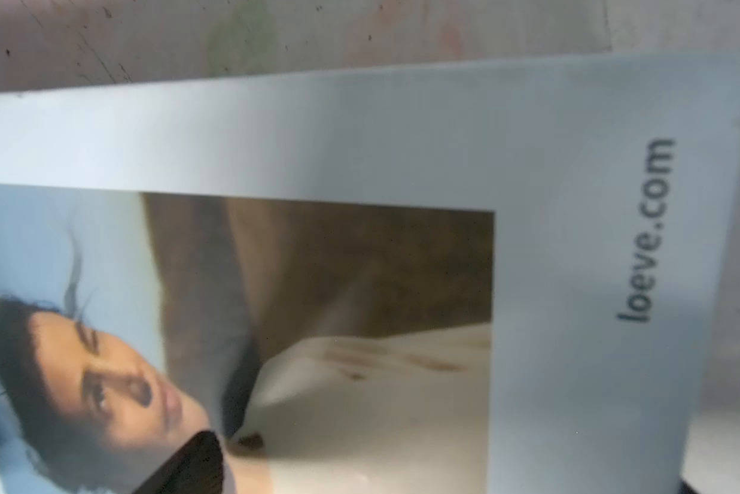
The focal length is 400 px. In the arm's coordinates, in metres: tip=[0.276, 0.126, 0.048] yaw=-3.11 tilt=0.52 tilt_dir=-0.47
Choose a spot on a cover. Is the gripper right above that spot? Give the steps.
Cover: at (257, 284)
Going straight down, the gripper lands at: (396, 449)
Offset right in the picture ≈ -0.021 m
Offset up in the picture ≈ 0.041 m
Picture right, in the arm's axes = (cos(yaw), sin(yaw)) = (cos(-3.11), sin(-3.11)) = (-1.000, -0.032)
Picture up, in the arm's axes = (-sin(yaw), cos(yaw)) = (0.032, -1.000)
Move = offset right · picture right + offset up · picture up = -0.021 · (-1.000, -0.032) + 0.041 · (0.032, -1.000) = (0.022, -0.040) m
Target = tip + move = (0.276, 0.126) + (0.022, -0.040) = (0.298, 0.086) m
Distance to move = √(0.022² + (-0.040)²) = 0.046 m
Lined up (within 0.02 m)? 0.046 ≥ 0.02, so no
